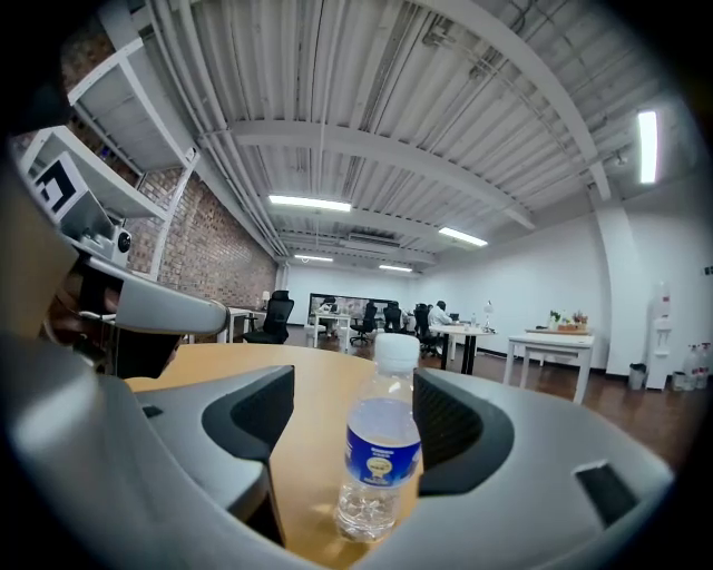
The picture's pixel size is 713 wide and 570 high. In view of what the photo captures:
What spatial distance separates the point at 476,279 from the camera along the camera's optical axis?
3415 mm

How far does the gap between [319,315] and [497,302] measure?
3701mm

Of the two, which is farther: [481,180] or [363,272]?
[363,272]

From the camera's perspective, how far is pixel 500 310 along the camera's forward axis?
109.08 inches

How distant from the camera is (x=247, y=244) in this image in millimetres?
3023

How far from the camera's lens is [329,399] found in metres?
0.38

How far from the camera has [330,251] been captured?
4.51m

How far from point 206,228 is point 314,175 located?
1684 mm

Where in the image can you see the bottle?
[379,457]

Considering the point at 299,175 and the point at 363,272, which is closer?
the point at 299,175

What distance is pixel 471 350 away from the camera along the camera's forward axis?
1673 mm

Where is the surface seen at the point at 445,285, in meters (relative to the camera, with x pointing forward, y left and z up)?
(4.215, -2.423, -0.020)

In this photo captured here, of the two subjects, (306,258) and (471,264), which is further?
(306,258)

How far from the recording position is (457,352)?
2902mm

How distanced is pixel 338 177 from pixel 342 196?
0.45m

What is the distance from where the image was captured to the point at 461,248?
389.4cm

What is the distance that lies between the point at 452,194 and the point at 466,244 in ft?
5.42

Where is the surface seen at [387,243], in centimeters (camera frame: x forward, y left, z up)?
(389.3, -75.8, 99.3)
